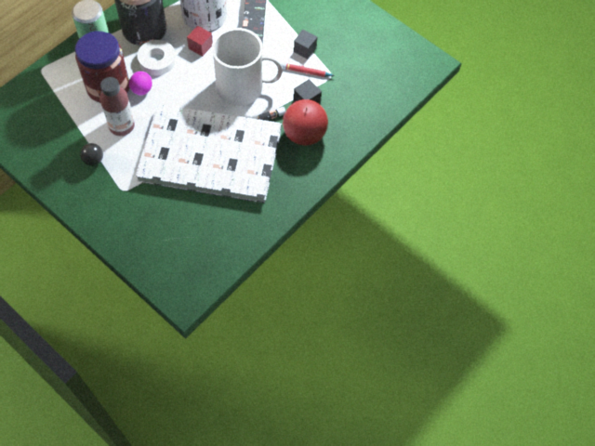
point-to-point distance the mug at <243, 78>–the cube at <200, 41>:
0.15 meters.
the book at <209, 152> camera range:
1.40 meters.
direct distance the bottle at <116, 108>–point <46, 32>:
0.62 meters.
